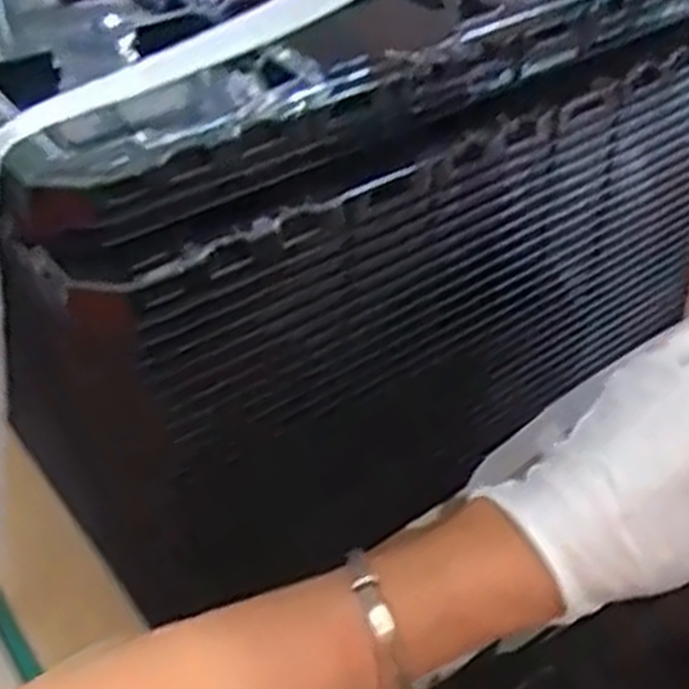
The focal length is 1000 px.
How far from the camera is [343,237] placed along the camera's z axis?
0.369m

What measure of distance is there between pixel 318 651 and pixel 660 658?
21.1 centimetres

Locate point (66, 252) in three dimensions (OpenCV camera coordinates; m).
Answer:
(-0.089, -0.030, 0.337)

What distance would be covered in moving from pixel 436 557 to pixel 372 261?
12.0 centimetres

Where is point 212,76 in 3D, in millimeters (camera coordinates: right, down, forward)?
(-46, -95, 360)

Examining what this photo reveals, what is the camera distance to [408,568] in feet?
1.184

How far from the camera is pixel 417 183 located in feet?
1.222

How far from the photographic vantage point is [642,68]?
42.1cm

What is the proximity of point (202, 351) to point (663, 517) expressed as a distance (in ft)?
0.648

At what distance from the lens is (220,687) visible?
1.082 feet

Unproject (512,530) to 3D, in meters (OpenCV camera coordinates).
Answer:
(0.061, 0.067, 0.360)

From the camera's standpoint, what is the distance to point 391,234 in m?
0.390

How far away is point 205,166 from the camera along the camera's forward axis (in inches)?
13.62

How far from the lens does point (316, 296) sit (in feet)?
1.379

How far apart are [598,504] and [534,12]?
0.207 m

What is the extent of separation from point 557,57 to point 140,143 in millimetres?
181

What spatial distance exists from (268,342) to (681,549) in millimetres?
192

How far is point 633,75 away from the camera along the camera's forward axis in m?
0.417
